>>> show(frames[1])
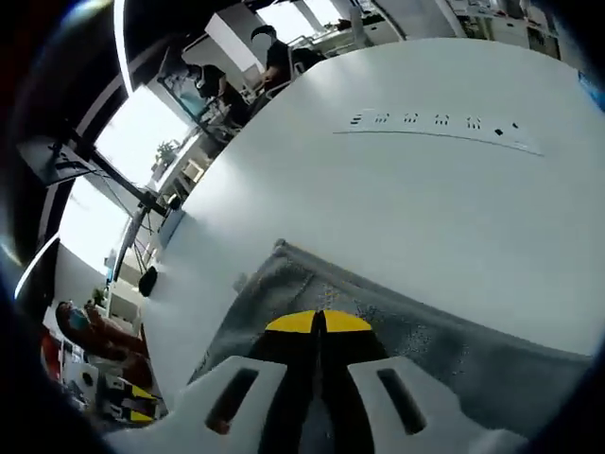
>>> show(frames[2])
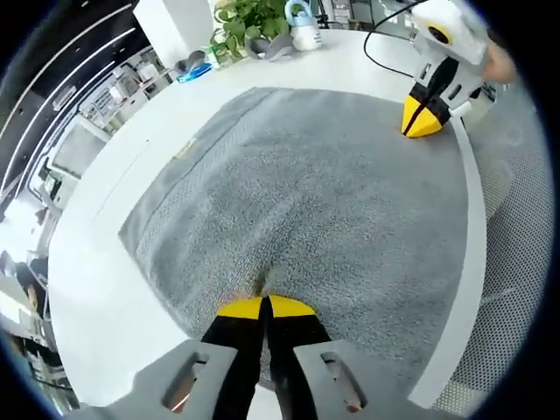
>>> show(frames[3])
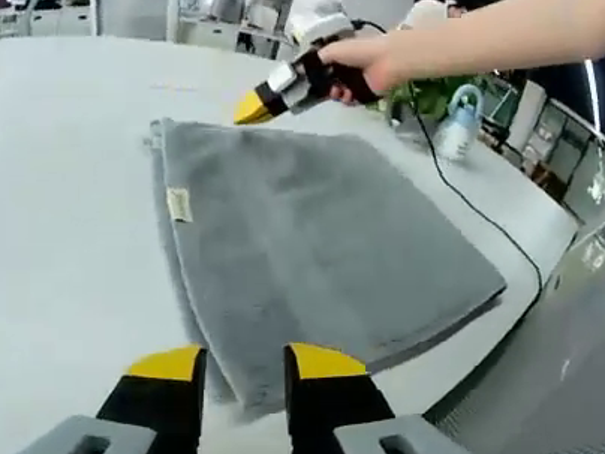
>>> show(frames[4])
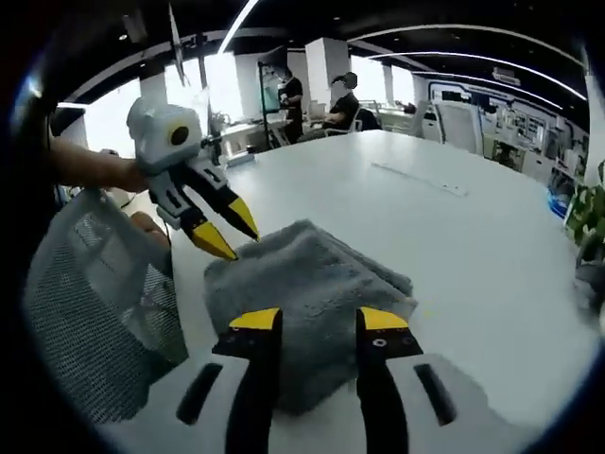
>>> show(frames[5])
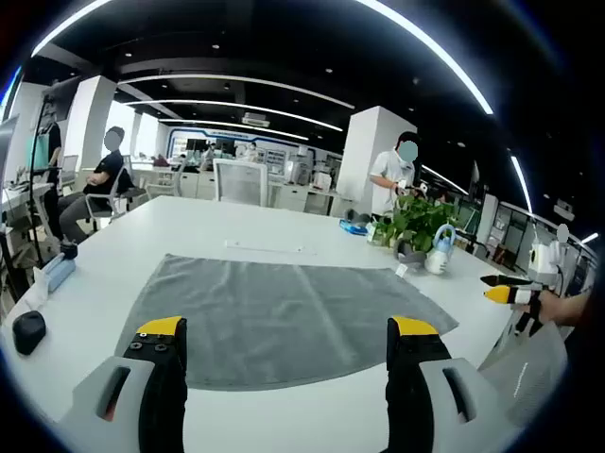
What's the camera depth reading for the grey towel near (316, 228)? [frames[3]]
29.2 cm or so.
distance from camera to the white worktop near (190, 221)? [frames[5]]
It's 69.2 cm away.
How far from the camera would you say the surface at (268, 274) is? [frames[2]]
Close to 12.8 cm.
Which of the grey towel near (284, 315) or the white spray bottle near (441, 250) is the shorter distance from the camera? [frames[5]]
The grey towel sits closer.
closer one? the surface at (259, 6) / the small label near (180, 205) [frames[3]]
The small label near (180, 205) is nearer.
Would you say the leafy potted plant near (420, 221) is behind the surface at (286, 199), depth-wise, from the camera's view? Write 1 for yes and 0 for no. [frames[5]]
0
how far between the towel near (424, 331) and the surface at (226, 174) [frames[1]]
About 46.7 cm apart.
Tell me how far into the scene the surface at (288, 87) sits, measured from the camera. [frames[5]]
It's about 350.9 cm away.
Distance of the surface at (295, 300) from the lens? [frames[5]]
Roughly 39.4 cm from the viewpoint.
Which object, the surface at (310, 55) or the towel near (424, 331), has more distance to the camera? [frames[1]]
The surface at (310, 55) sits farther back.
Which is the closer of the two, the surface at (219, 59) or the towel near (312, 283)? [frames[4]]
Should be the towel near (312, 283).
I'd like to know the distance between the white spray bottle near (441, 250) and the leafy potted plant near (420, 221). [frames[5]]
My estimate is 15.0 cm.
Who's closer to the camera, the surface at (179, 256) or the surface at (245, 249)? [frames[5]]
The surface at (179, 256) is closer to the camera.
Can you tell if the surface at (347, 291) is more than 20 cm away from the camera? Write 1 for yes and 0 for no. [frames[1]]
0
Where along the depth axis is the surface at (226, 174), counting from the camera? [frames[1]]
43.1 cm, roughly.
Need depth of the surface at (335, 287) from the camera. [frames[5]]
About 47.4 cm.
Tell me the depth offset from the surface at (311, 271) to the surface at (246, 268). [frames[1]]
It's 4.9 cm farther away.
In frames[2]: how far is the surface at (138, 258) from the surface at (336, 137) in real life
approx 26.3 cm
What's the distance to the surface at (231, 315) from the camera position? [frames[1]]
The depth is 18.6 cm.
